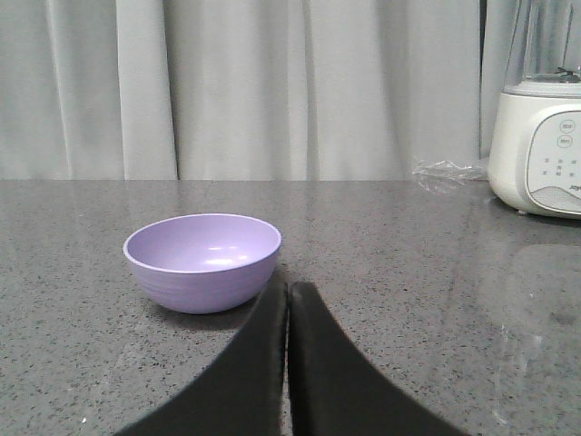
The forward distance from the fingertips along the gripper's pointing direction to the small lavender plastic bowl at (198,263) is 11.3 inches.
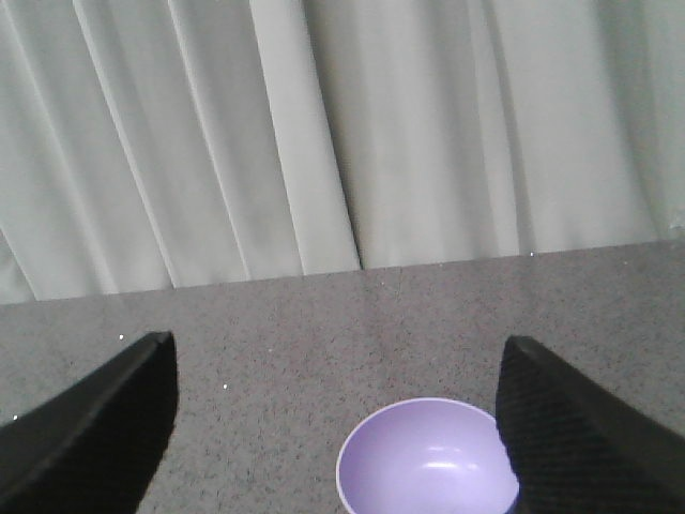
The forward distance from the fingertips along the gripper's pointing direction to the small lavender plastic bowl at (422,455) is 9.5 inches.
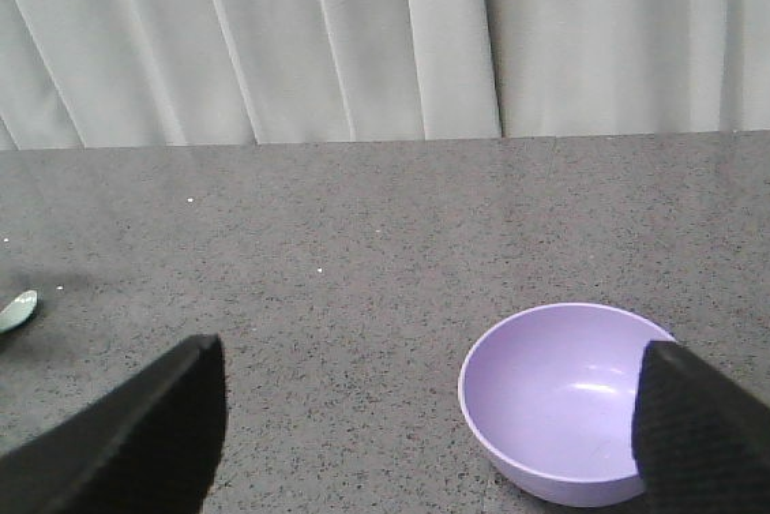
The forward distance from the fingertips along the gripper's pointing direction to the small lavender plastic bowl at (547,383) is 10.4 inches.
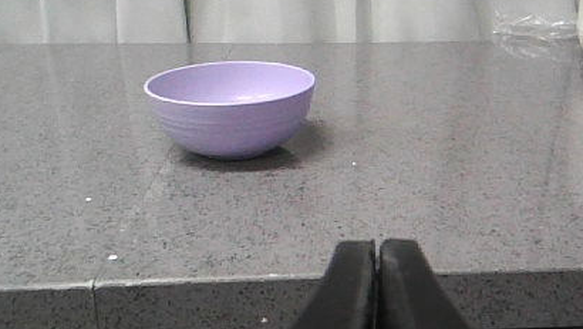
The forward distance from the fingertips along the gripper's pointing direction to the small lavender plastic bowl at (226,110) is 14.8 inches.
